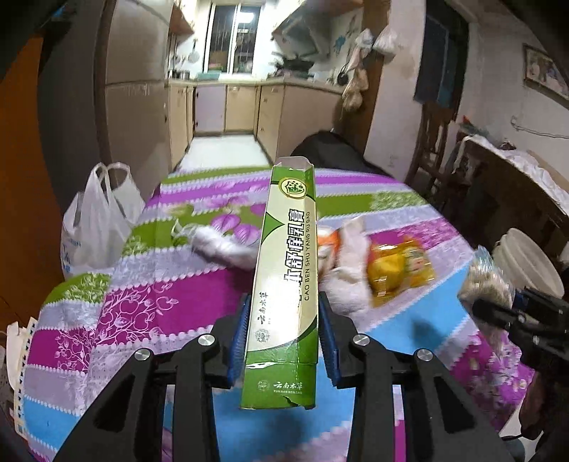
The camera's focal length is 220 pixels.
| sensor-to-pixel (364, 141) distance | 4.5 feet |
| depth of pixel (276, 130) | 5.0 feet |
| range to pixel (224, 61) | 7.7 feet |
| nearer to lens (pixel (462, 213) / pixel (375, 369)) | pixel (375, 369) |
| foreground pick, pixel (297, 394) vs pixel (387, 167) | pixel (297, 394) |
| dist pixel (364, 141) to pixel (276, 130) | 2.2 feet |
